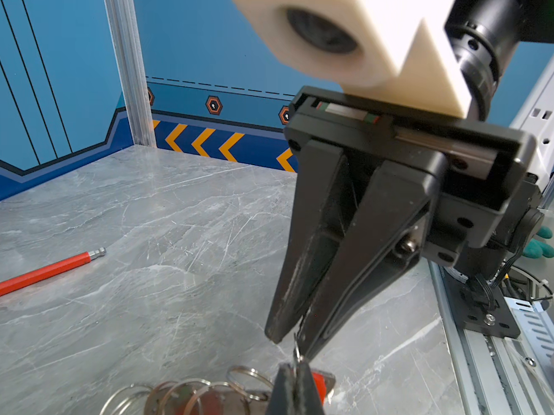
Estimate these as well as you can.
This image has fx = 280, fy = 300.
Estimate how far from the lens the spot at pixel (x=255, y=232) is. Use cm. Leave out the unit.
46.5
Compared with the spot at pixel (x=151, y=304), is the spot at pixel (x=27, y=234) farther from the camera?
yes
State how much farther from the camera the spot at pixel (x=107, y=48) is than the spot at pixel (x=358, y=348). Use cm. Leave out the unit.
41.2
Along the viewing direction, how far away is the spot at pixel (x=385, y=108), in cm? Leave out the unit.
11.6
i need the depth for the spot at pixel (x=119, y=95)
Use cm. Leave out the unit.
75.9
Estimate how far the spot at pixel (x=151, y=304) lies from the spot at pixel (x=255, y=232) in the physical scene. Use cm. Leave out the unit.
18.3
